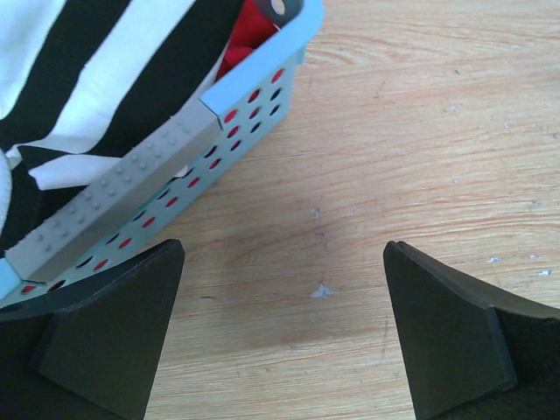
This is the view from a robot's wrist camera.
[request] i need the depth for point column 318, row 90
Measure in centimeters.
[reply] 22 cm.
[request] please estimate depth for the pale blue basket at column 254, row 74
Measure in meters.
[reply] 0.12 m.
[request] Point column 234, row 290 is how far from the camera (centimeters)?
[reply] 18 cm.
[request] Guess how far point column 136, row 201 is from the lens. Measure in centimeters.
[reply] 12 cm.
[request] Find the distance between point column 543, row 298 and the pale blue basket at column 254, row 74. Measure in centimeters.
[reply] 18 cm.
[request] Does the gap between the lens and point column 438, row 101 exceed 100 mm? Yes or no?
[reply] Yes.
